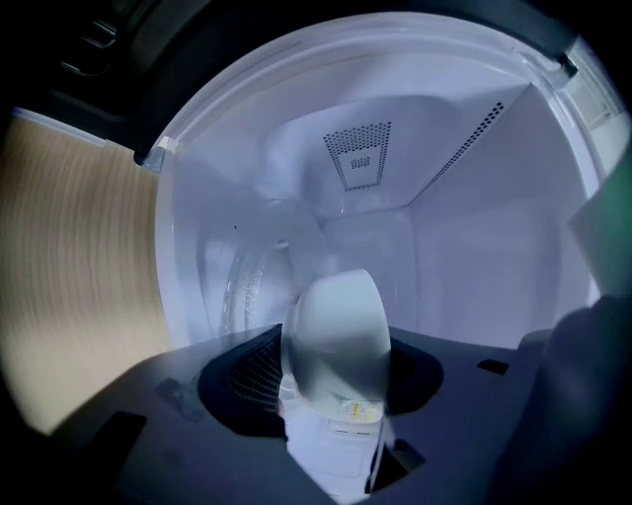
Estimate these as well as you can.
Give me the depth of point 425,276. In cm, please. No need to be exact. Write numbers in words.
twenty-two centimetres
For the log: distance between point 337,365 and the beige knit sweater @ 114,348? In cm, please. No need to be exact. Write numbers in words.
no beige knit sweater in this image
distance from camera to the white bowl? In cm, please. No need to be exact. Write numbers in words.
seven centimetres
